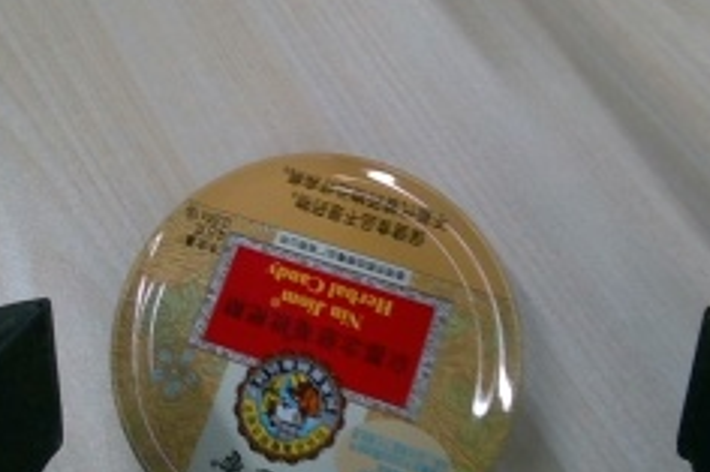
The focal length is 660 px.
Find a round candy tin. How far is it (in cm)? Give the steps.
Pixel: (320, 326)
Opposite edges: (112, 357), (518, 357)
Size in the image = 518 - 112 = 406 px
Physical size: about 6.8 cm
Depth = focal length * physical size / size in the image = 660 * 6.8 / 406 = 11.1 cm
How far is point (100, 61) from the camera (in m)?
0.153
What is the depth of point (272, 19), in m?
0.154
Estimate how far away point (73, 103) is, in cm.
15.1
